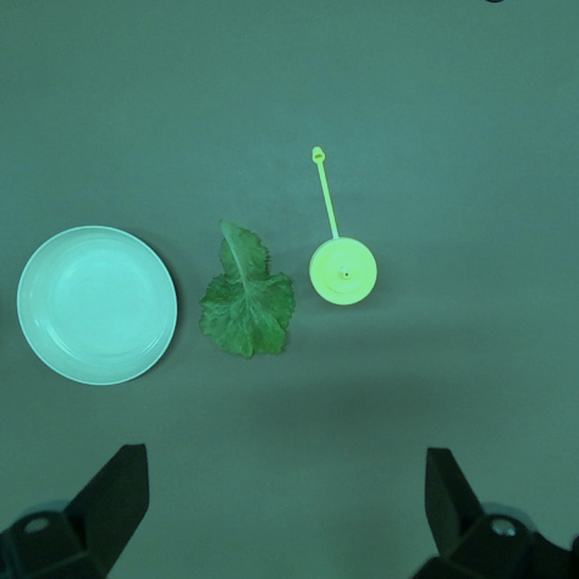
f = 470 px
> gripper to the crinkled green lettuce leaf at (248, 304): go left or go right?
Left.
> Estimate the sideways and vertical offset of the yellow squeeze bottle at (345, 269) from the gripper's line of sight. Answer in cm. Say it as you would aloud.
Three centimetres right; four centimetres up.
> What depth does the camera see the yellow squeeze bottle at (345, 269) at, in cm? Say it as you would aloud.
Forty-four centimetres.
